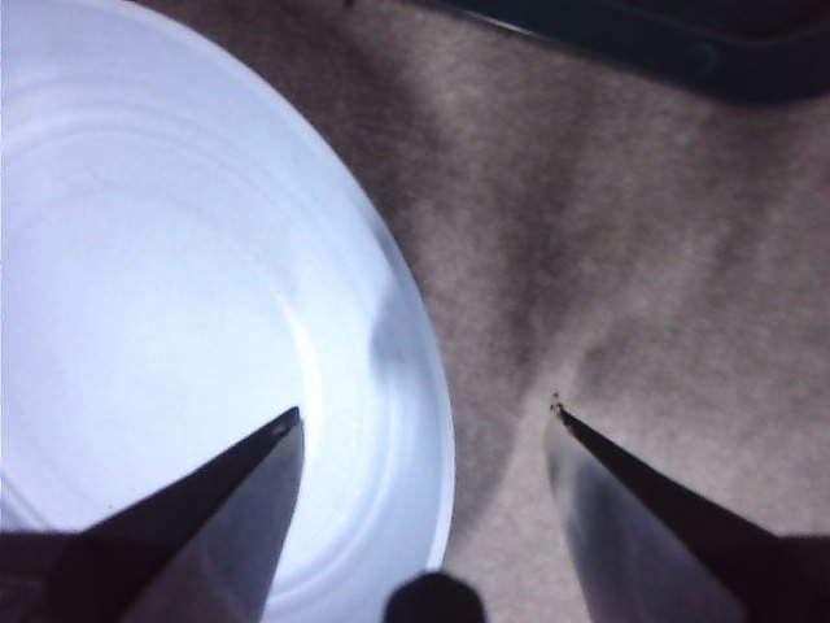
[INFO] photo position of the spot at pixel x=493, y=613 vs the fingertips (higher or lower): Lower.
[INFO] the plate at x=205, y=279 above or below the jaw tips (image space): Above.
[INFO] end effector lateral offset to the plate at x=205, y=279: Left 5.9 cm.
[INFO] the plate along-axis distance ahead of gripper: 3.5 cm.
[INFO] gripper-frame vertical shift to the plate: Up 2.3 cm.
